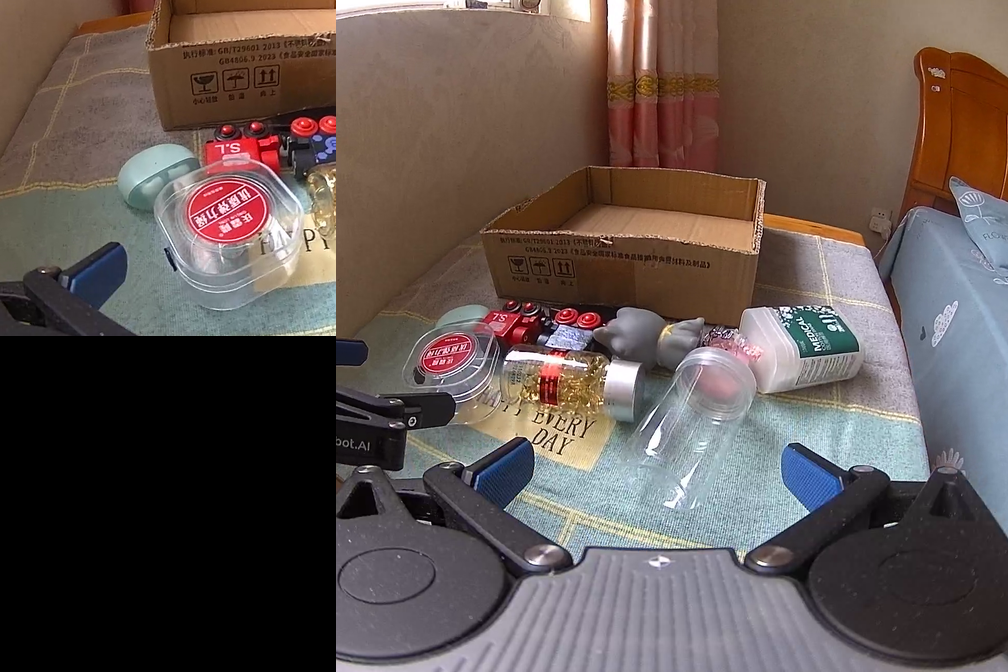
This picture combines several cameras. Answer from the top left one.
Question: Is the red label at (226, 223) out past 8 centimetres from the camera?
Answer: yes

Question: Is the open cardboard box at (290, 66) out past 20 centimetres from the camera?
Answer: yes

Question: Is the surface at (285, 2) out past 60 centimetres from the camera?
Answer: no

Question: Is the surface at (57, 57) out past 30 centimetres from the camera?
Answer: yes

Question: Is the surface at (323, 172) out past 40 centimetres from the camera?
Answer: no

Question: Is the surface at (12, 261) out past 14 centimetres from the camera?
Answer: yes

